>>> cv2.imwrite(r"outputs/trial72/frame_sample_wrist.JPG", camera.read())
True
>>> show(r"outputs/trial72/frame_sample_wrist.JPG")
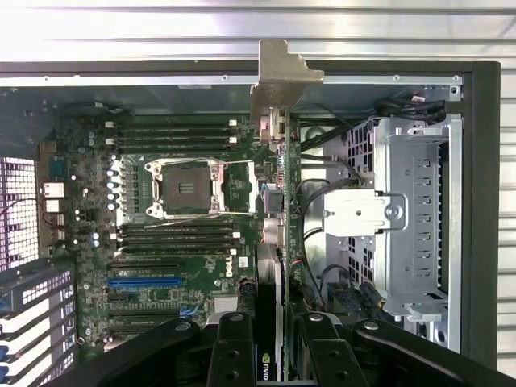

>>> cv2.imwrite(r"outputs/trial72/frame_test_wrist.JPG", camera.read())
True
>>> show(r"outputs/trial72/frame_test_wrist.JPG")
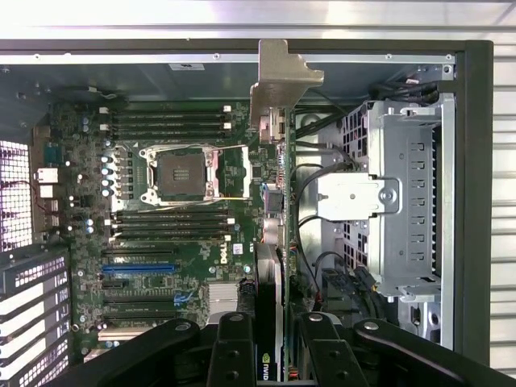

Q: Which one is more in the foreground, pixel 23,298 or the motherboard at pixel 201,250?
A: Pixel 23,298
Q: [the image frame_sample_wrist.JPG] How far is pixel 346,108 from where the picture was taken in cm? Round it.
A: 37 cm
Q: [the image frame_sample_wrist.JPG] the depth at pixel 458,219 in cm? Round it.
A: 26 cm
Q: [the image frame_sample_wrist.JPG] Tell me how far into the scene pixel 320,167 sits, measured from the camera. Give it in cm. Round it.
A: 42 cm
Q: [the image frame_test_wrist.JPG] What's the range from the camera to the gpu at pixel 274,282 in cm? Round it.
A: 13 cm
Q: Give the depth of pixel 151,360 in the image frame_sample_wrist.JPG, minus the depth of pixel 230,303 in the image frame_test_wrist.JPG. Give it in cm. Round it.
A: -31 cm
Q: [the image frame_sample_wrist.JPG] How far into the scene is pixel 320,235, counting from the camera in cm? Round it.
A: 42 cm
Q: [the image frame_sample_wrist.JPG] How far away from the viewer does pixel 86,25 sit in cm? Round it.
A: 41 cm
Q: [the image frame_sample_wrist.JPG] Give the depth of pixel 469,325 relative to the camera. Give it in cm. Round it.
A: 26 cm
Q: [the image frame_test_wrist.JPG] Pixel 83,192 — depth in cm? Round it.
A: 39 cm
